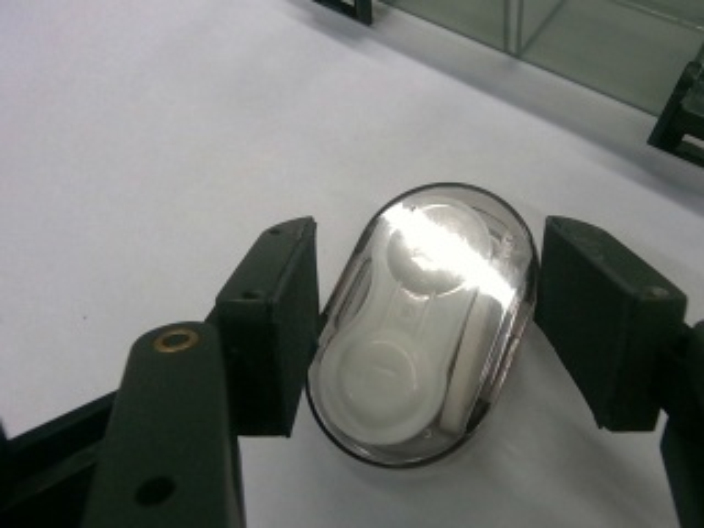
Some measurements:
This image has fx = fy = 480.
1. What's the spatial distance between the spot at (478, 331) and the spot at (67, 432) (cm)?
The distance is about 7.3 centimeters.
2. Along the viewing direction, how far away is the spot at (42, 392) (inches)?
5.4 inches.
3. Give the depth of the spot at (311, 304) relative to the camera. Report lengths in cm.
9.7 centimeters from the camera.
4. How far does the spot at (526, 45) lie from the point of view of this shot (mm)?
The spot at (526, 45) sits about 127 millimeters away.
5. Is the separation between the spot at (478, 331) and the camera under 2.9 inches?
no
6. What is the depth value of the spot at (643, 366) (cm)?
Somewhere near 7.0 centimeters.
